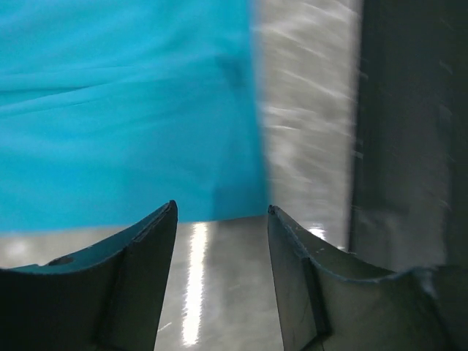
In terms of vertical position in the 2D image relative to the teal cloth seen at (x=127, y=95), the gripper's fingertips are further down.
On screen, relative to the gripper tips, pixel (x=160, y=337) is lower.
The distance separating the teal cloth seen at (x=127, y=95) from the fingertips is 145 mm.
